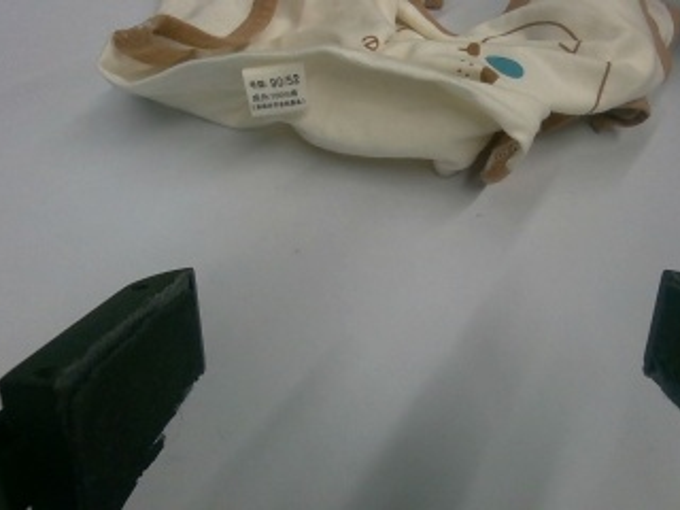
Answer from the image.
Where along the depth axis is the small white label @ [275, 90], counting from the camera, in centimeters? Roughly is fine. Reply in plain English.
The camera is separated from the small white label @ [275, 90] by 17 cm.
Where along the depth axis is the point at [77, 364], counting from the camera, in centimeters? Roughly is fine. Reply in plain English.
The camera is separated from the point at [77, 364] by 6 cm.
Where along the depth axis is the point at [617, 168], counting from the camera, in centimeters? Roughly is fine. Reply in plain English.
The camera is separated from the point at [617, 168] by 21 cm.
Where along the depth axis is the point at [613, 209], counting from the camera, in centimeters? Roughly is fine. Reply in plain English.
The camera is separated from the point at [613, 209] by 19 cm.
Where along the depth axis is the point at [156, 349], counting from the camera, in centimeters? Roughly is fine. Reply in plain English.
The camera is separated from the point at [156, 349] by 7 cm.
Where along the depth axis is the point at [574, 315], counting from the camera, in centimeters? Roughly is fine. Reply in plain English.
The camera is separated from the point at [574, 315] by 16 cm.
